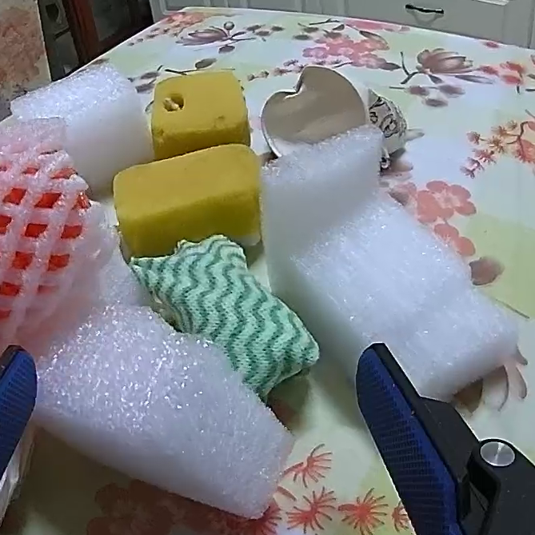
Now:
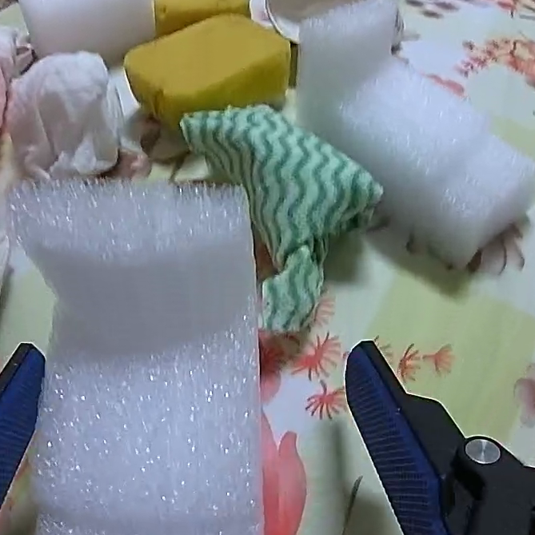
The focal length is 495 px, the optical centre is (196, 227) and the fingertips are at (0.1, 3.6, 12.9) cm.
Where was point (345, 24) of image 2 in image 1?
[314, 171]
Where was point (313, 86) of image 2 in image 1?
[278, 238]
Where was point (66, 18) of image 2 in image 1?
[63, 149]
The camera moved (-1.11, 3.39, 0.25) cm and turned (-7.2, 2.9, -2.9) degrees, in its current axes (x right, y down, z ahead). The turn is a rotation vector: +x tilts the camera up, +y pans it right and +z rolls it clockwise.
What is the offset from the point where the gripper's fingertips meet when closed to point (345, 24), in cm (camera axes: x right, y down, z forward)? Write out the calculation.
Match in image 1: (314, 171)
Lens distortion: too large to triangulate
Depth by eye ≈ 15.9 cm
Right of the camera ≈ 5.3 cm
Down from the camera ≈ -7.2 cm
From the fingertips = (right, down, depth) - fingertips = (5.3, -7.2, 15.9) - (0.1, 3.6, 12.9) = (5.2, -10.8, 3.0) cm
Would closing now pinch that exact spot? no
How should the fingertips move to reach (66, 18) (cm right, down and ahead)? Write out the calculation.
Match in image 1: (63, 149)
Lens distortion: too large to triangulate
Depth by eye ≈ 23.7 cm
Right of the camera ≈ -6.8 cm
Down from the camera ≈ -11.0 cm
From the fingertips = (right, down, depth) - fingertips = (-6.8, -11.0, 23.7) - (0.1, 3.6, 12.9) = (-6.9, -14.6, 10.8) cm
Would closing now pinch that exact spot? no
